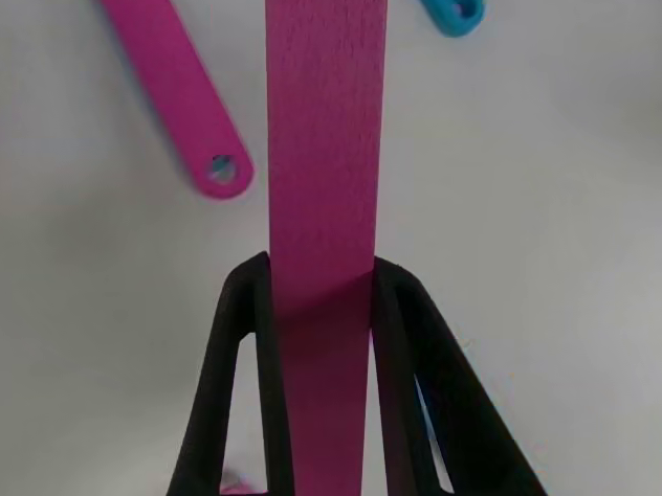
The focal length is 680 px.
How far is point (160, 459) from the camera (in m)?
0.22
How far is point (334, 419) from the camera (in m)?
0.13
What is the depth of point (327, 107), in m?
0.10
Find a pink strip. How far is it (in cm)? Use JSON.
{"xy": [198, 113], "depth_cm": 21.3}
